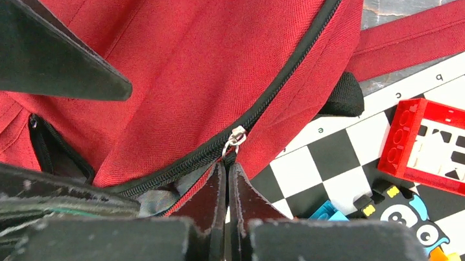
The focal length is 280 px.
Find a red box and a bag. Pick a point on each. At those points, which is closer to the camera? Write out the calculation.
Red box: at (447, 148), depth ≈ 24.5 cm
Bag: at (185, 57), depth ≈ 19.6 cm
Comparison: 19.6 < 24.5
Answer: bag
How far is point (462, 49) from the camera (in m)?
0.240
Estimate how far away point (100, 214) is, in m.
0.108
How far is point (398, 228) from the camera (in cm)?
3.3
